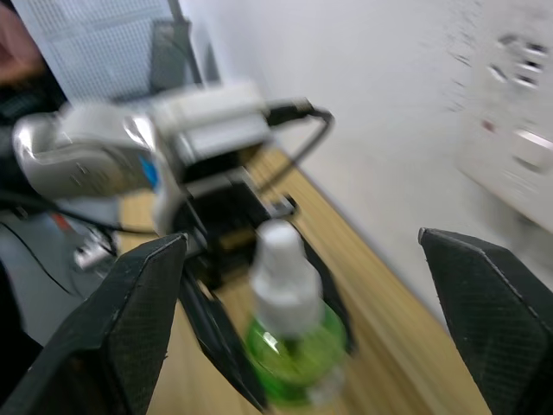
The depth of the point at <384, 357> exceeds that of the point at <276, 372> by 0.154 meters.
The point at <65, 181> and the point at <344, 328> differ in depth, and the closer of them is the point at <344, 328>.
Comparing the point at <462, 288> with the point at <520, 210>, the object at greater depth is the point at <520, 210>.
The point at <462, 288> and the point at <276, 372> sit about 0.080 meters from each other.
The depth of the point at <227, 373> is 0.124 meters.
